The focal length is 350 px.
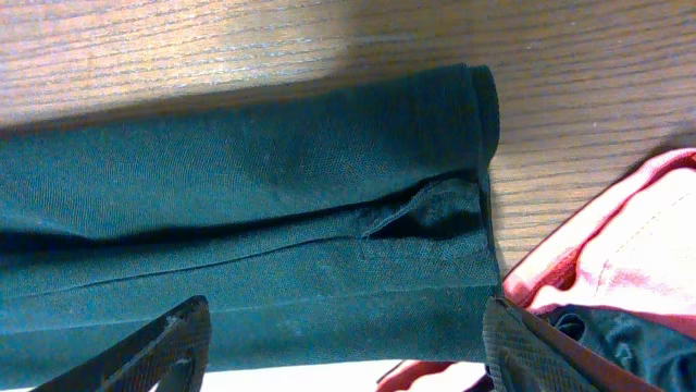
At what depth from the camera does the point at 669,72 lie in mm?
127

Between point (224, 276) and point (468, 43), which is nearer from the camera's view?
point (468, 43)

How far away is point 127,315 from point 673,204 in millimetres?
248

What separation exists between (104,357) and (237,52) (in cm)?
11.6

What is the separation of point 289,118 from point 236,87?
0.085 ft

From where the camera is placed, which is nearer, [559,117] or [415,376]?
[559,117]

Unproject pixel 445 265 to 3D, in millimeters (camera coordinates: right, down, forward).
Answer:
(43, 30, 151)

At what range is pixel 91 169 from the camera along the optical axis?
0.506ft

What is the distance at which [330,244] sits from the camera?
0.155 meters

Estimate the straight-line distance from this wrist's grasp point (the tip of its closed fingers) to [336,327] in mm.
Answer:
83

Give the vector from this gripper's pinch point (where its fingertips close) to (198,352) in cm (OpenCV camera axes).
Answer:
(-3.7, 0.5, -0.7)

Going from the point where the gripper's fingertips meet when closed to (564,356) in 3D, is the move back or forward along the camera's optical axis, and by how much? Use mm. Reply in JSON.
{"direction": "back", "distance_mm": 33}

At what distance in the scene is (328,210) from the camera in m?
0.153

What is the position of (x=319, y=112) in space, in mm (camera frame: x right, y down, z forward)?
(-10, -32, 140)

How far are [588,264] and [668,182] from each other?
42 mm

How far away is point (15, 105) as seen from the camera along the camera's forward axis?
6.15 inches

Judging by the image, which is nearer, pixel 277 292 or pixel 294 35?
pixel 294 35

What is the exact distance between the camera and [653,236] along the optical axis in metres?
0.144

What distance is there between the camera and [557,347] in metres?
0.065

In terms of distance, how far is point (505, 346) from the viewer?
8.3 cm

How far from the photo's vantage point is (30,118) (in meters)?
0.158

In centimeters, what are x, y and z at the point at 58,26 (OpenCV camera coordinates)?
(-11.8, -6.9, 14.4)

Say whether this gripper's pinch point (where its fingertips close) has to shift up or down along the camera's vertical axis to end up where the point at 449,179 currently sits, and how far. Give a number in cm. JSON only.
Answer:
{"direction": "up", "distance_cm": 4.1}

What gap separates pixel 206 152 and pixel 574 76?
14.7 centimetres

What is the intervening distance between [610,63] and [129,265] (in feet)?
0.716
